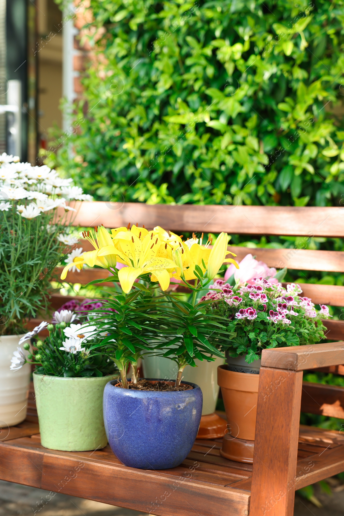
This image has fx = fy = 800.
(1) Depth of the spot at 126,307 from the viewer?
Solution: 1.42 meters
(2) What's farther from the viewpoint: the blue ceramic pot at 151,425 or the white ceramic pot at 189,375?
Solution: The white ceramic pot
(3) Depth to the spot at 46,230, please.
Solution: 1.75 meters
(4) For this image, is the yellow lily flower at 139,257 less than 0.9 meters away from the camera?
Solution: No
